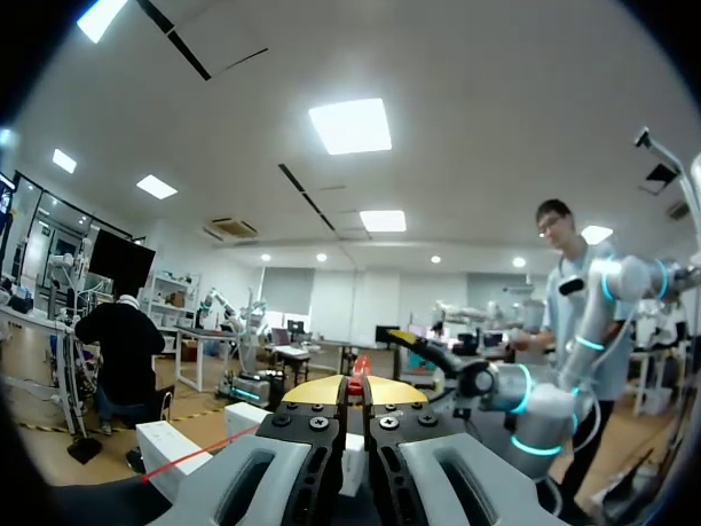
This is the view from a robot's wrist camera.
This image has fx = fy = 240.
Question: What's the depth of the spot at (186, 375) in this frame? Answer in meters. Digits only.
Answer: 2.668

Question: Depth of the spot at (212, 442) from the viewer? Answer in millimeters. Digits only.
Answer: 1280

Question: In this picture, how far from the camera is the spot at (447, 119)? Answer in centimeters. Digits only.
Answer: 159.6

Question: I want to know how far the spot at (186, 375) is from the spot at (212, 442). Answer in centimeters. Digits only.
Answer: 192.4

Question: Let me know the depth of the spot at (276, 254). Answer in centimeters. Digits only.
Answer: 505.5

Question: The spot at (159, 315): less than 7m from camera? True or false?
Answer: True.

